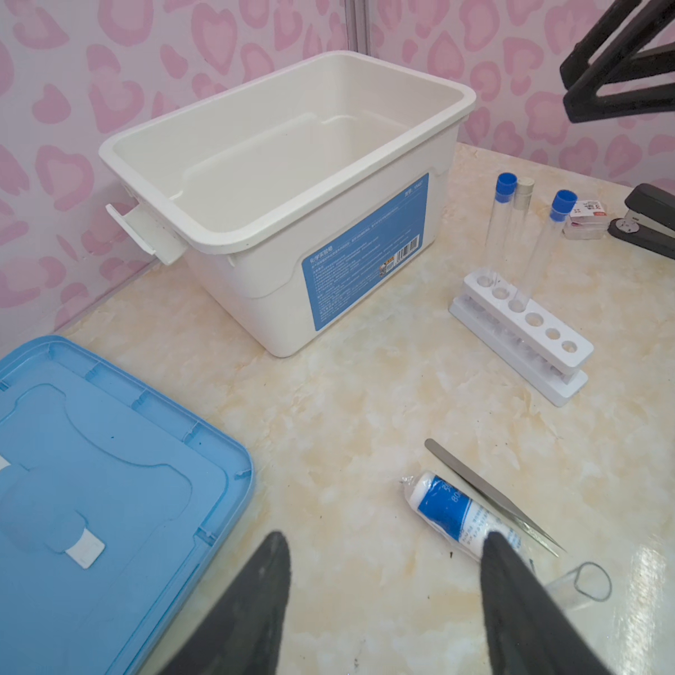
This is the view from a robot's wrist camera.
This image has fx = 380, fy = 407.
Question: Is a small leftward camera yaw a good way to centre the white five-hole rack at <520, 338>?
Answer: no

Question: Taking the gripper as zero, is the metal tweezers at <493, 499>'s sideways error toward the camera's left or right?
Answer: right

Question: Suppose the gripper grabbed at its current spot and missed the metal tweezers at <493, 499>; from the camera's view, was the metal tweezers at <493, 499> to the left or right of the miss?
Answer: right

